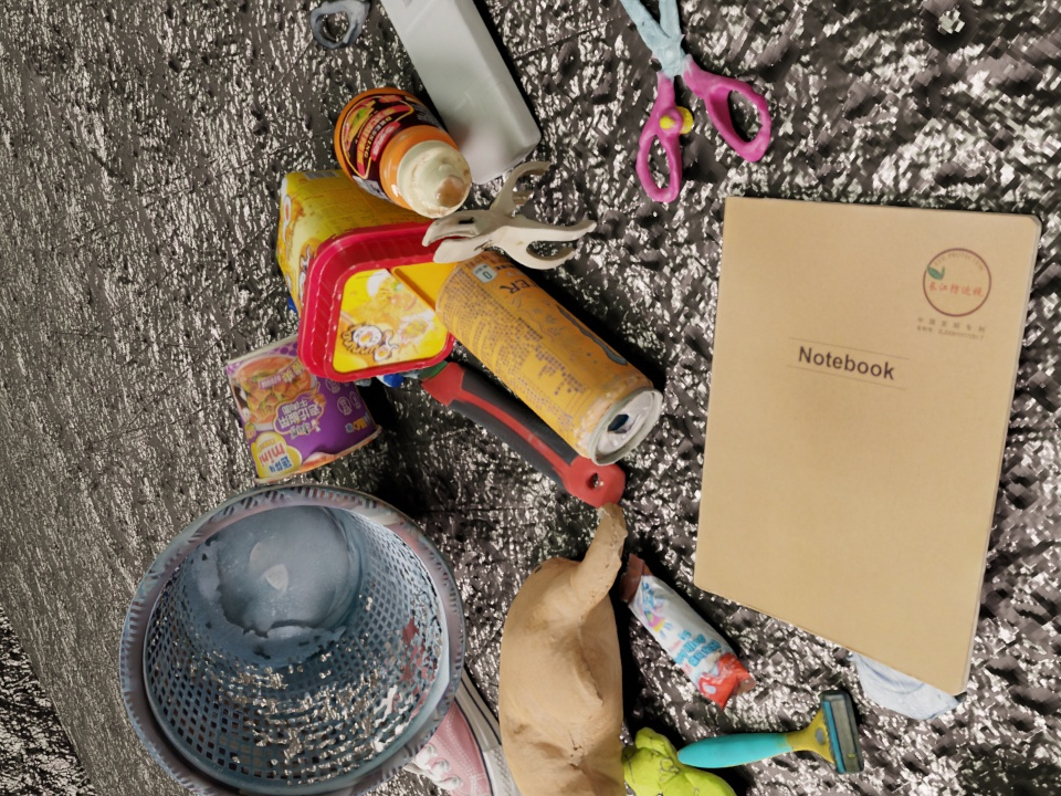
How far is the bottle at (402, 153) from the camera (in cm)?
60.7
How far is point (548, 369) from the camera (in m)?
0.573
